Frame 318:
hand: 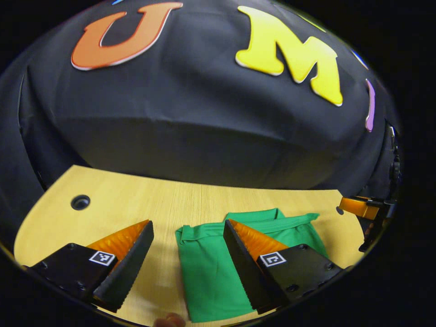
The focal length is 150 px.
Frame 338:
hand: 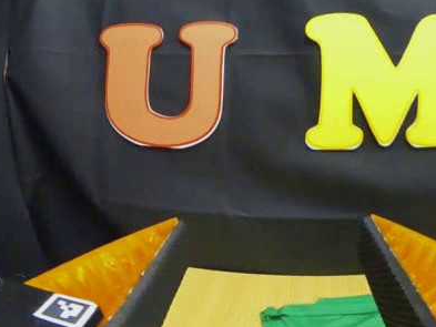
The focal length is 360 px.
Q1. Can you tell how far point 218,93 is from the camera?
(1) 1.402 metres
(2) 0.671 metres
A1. (2)

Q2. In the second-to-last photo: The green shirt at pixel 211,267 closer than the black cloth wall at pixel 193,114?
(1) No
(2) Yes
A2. (2)

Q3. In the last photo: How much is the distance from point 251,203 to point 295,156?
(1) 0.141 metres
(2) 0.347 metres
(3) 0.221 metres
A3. (1)

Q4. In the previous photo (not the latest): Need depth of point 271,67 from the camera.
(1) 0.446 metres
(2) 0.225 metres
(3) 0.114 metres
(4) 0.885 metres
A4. (2)

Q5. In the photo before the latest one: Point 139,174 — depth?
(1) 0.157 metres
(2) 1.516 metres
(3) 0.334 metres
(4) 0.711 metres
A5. (3)

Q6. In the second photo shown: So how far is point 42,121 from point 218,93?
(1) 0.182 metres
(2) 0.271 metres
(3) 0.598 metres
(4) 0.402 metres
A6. (4)

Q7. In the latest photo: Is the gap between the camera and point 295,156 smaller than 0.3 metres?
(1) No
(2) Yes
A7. (1)

